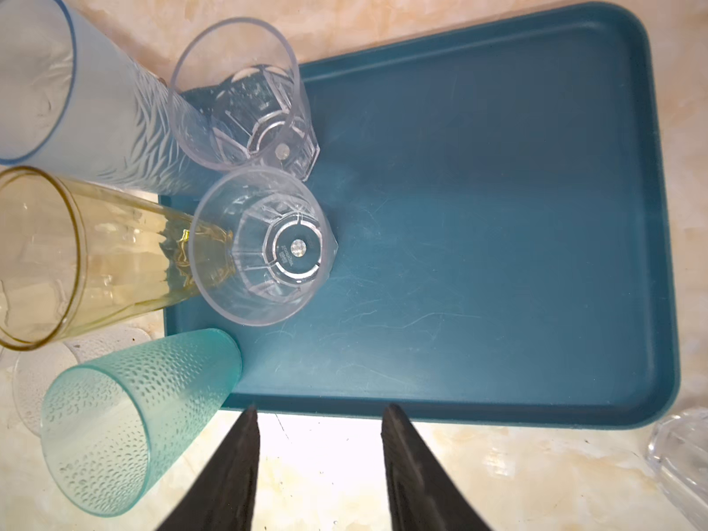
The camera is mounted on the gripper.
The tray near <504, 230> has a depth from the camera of 23.8 cm.
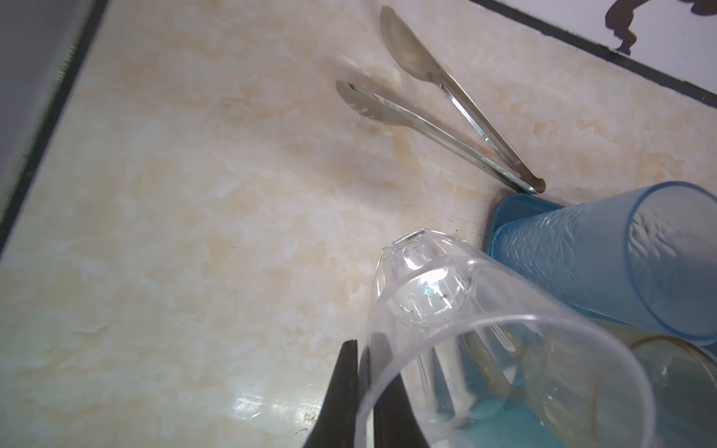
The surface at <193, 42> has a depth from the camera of 25.0 cm.
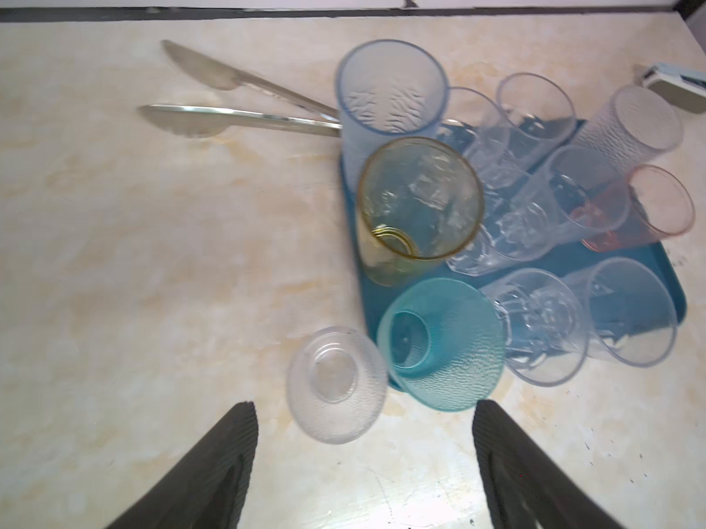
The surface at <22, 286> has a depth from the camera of 28.0 cm.
